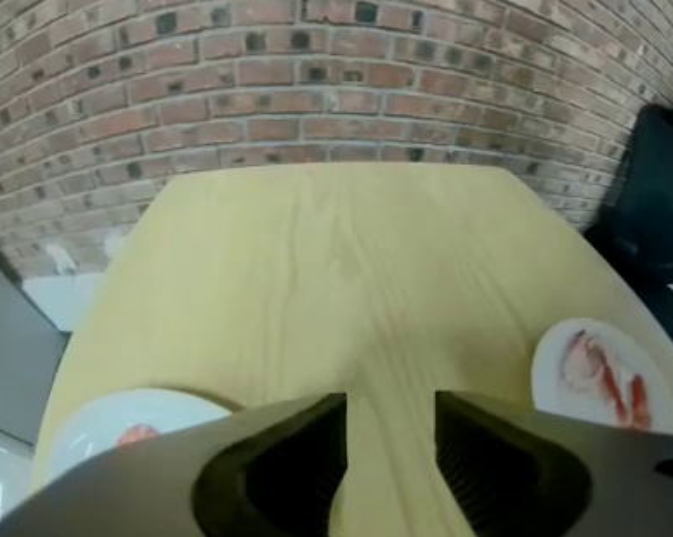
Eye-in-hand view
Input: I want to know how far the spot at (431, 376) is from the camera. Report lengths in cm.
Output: About 16.7 centimeters.
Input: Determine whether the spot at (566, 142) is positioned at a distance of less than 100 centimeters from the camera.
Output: yes
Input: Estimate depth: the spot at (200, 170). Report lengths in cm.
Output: Roughly 58.9 centimeters.
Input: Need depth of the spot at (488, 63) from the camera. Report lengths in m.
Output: The spot at (488, 63) sits about 0.422 meters away.
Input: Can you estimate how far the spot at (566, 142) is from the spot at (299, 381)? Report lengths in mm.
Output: Somewhere around 909 millimeters.
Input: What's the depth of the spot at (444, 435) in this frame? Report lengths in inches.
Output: The spot at (444, 435) sits about 3.3 inches away.
